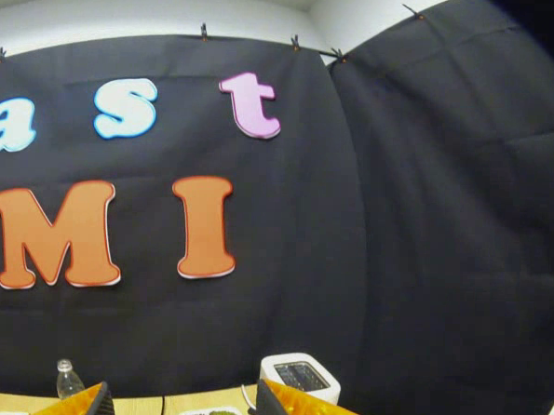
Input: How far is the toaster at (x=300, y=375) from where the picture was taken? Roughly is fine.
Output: I'd estimate 50 cm.
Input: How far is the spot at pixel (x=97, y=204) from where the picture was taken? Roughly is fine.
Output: I'd estimate 67 cm.
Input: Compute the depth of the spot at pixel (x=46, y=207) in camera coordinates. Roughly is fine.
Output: About 61 cm from the camera.
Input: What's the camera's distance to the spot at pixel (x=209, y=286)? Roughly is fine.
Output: I'd estimate 77 cm.
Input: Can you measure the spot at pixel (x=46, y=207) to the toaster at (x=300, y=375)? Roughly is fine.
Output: Estimated: 77 cm.
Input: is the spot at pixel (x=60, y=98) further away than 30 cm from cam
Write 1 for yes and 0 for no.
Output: 1
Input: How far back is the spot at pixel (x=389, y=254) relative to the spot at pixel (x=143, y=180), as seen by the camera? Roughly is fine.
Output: Roughly 17 cm.
